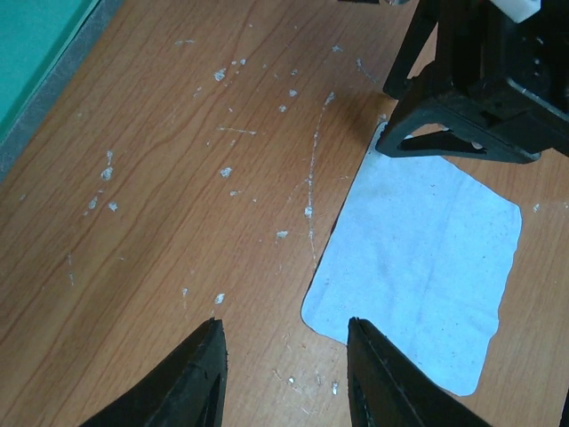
Along the camera's viewing axis, pixel (84, 65) is eighteen centimetres out.
Pixel (230, 20) lies at a distance from pixel (148, 122) of about eight centimetres.
Relative to the camera, pixel (403, 302) sits at a depth of twenty-one centimetres.
